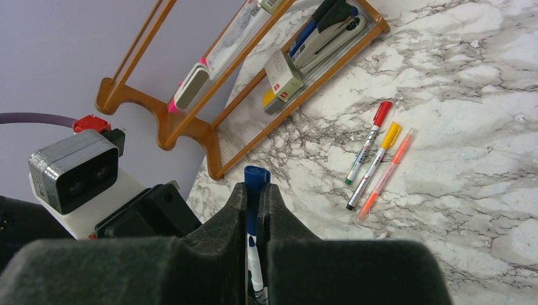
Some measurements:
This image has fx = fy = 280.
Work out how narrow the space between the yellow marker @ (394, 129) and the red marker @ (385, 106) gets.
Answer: ~1.8 cm
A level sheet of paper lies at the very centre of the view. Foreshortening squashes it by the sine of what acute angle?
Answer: ~39 degrees
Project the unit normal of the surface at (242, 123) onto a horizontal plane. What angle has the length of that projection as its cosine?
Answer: ~89 degrees
